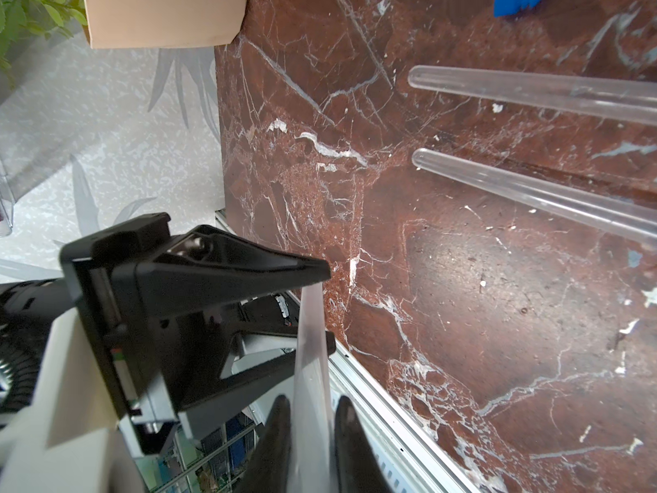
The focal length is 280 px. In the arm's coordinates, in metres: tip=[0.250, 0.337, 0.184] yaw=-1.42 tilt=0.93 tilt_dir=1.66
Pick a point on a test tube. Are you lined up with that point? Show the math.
Test tube: at (635, 221)
Going straight down, the gripper lands at: (313, 405)
Offset right in the picture ≈ 0.044 m
Offset up in the picture ≈ 0.041 m
Picture right, in the arm's axes = (cos(yaw), sin(yaw)) = (cos(-1.42), sin(-1.42)) = (0.150, -0.989)
Picture up, in the arm's axes = (-sin(yaw), cos(yaw)) = (0.989, 0.150)
Move = offset right · picture right + offset up · picture up = 0.044 · (0.150, -0.989) + 0.041 · (0.989, 0.150) = (0.047, -0.037) m
New position = tip + move = (0.250, 0.337) + (0.047, -0.037) = (0.297, 0.300) m
Length of the move = √(0.047² + (-0.037)²) = 0.060 m
Lined up (within 0.02 m)? 0.060 ≥ 0.02, so no
